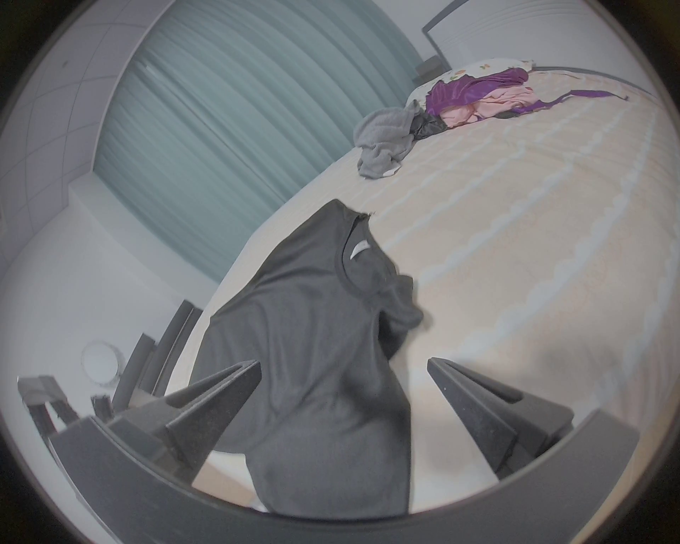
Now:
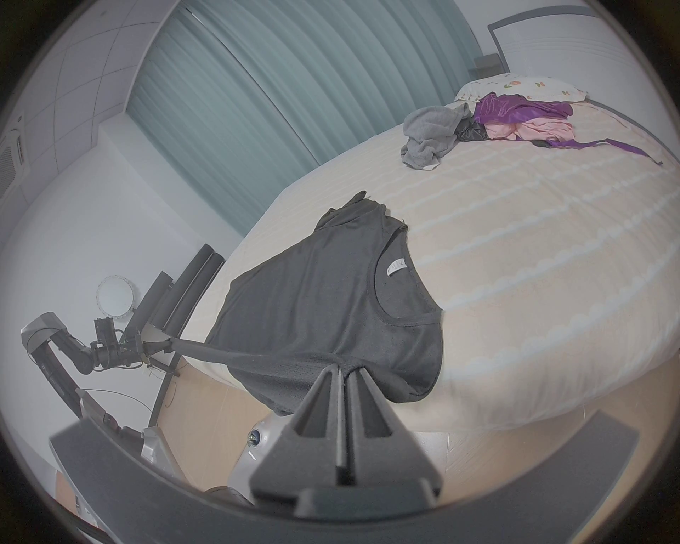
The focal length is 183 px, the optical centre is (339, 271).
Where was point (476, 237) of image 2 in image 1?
[473, 235]
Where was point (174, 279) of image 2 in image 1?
[157, 341]
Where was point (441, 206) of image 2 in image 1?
[413, 209]
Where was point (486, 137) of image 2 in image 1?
[445, 127]
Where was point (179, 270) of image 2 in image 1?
[160, 331]
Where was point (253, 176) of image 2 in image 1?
[222, 224]
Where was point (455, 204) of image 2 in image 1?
[430, 201]
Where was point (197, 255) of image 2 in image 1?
[177, 313]
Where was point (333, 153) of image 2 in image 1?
[296, 188]
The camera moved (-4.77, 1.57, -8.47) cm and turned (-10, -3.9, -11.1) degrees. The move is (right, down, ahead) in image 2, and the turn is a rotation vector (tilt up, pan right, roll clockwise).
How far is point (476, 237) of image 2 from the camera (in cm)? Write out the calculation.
In image 1: (473, 235)
Lens distortion: too large to triangulate
Estimated depth ≈ 22.0 cm
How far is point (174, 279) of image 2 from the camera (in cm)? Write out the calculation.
In image 1: (157, 341)
Lens distortion: too large to triangulate
Estimated depth ≈ 171.9 cm
